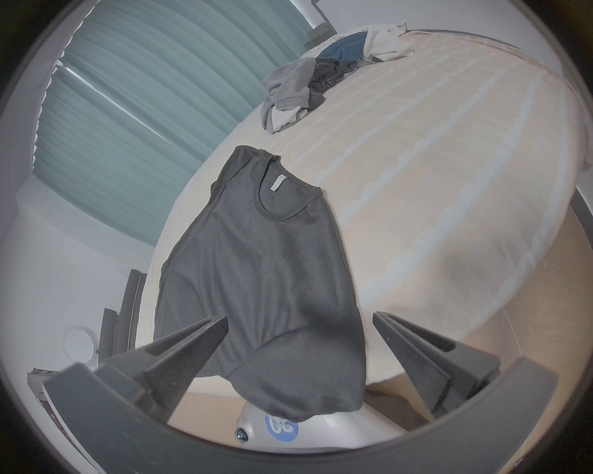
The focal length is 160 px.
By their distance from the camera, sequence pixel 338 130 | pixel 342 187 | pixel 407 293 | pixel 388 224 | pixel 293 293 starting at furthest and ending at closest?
pixel 338 130, pixel 342 187, pixel 293 293, pixel 388 224, pixel 407 293

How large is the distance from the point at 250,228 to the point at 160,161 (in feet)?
6.002

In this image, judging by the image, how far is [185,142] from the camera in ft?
4.017

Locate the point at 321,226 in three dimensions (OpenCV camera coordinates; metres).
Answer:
(0.028, -0.011, 0.174)

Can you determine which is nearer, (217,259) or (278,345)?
(278,345)

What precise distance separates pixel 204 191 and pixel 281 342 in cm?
65.3

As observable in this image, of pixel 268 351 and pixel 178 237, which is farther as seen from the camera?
pixel 178 237

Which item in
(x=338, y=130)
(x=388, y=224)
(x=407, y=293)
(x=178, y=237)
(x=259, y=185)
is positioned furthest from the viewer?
(x=178, y=237)

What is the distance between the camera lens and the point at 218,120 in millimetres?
1182

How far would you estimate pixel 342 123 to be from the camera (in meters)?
0.244

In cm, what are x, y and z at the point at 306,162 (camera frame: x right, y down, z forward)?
(1.7, -12.4, 25.2)

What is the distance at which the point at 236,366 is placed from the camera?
0.493ft

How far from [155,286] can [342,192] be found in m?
0.806

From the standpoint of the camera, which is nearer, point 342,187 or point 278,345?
point 278,345

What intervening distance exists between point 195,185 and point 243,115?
0.900 metres

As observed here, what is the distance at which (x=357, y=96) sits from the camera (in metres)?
0.258

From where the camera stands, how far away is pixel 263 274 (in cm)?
19.4

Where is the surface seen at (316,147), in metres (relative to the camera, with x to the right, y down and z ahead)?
(0.035, -0.155, 0.256)

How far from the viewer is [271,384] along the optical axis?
12.5 cm

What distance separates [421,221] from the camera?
11.4 centimetres

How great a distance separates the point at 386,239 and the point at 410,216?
1.22 inches

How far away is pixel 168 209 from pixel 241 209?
206.6cm

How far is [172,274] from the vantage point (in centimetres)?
40.4
